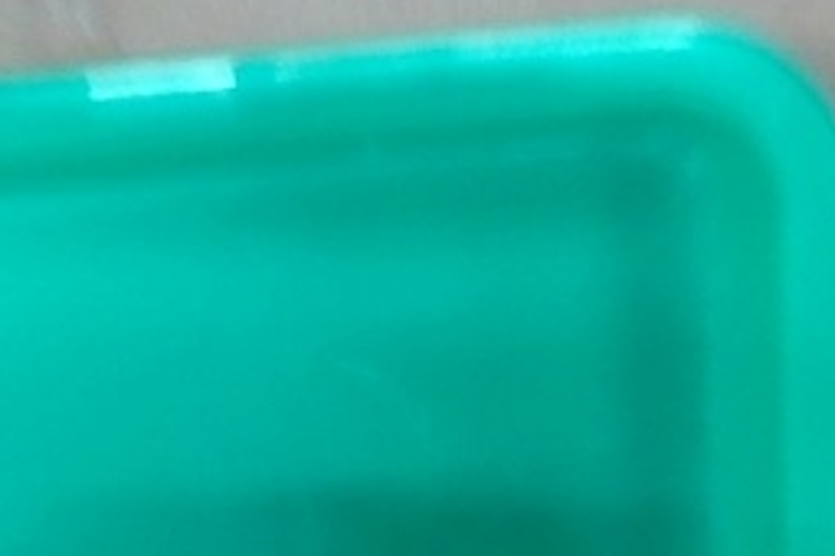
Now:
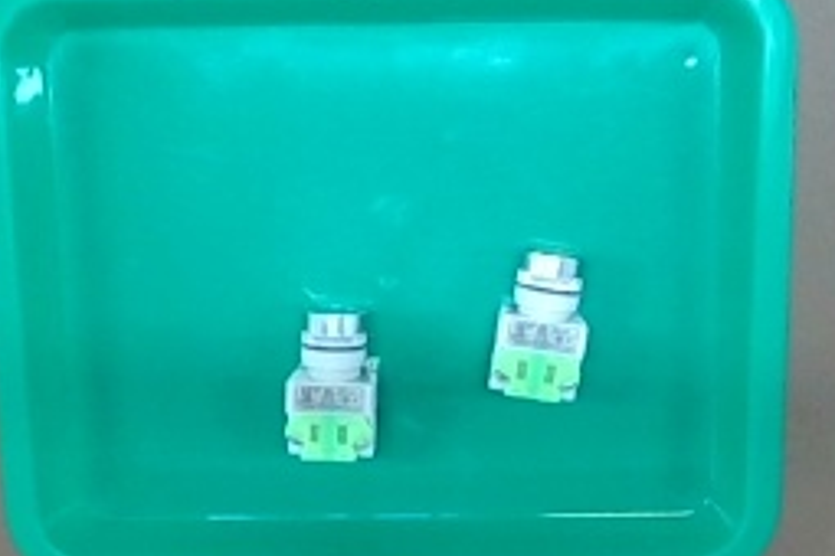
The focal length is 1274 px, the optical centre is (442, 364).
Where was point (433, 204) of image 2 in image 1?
[174, 511]
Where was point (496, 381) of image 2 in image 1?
out of view
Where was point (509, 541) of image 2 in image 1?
out of view
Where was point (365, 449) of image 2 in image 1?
out of view
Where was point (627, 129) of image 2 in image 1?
[527, 349]
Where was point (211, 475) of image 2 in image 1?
out of view
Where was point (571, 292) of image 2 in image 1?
out of view
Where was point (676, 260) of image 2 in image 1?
out of view
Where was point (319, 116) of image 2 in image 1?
out of view
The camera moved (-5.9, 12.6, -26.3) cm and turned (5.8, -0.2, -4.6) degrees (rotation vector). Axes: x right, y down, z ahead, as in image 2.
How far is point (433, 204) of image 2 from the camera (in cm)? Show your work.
In image 1: (174, 511)
Lens distortion: small
With the camera's turn undone = (174, 511) rotated by (-5.8, 0.2, 4.6) degrees = (158, 621)
Shift in y = 621 - 204 = 417 px
Pixels from centre = 621 - 364 = 257 px
Depth = (focal length * move down - pixels from centre * move ahead) / shift = (1274 * 12.6 - 257 * (-26.3)) / 417 = (16052.4 - (-6759.1)) / 417 = 22811.5 / 417 = 54.7 cm
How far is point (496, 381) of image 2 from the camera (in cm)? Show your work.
In image 1: out of view, so can't triangulate
Estimated depth: about 53.4 cm
